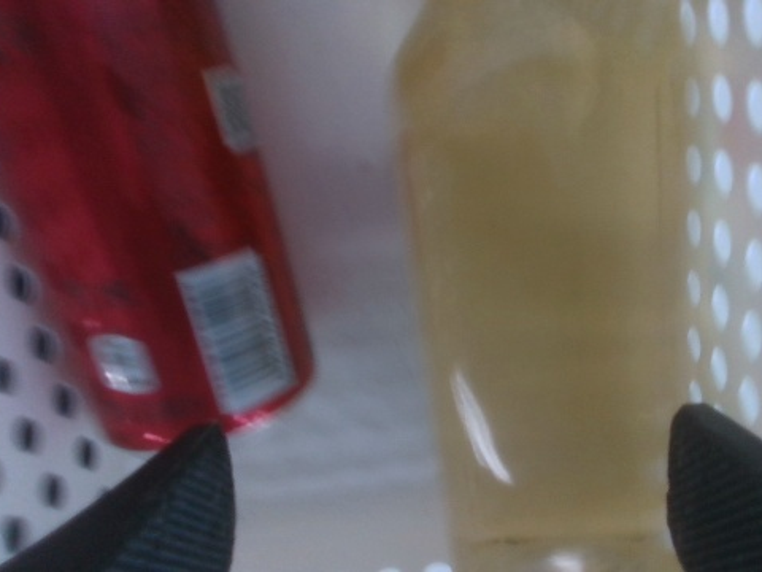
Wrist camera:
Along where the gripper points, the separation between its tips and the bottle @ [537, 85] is 0.11 m.
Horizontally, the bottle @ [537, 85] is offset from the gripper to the right.
